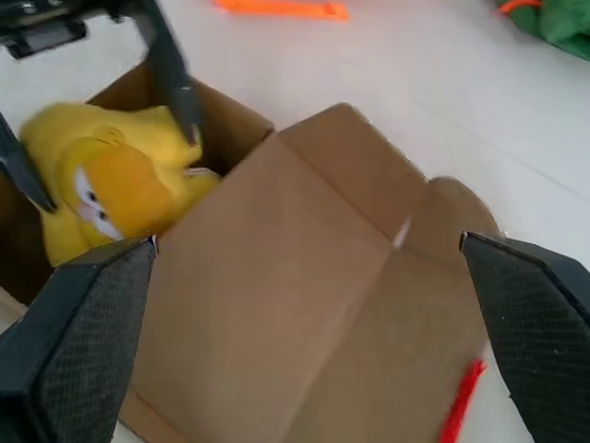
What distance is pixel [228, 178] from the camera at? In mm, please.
~201 mm
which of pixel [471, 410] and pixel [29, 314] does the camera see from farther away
pixel [471, 410]
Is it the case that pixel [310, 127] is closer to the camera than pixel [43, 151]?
no
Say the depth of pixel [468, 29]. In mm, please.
~436 mm
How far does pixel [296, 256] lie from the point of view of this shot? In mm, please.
~211 mm
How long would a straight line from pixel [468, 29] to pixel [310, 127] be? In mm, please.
~305 mm
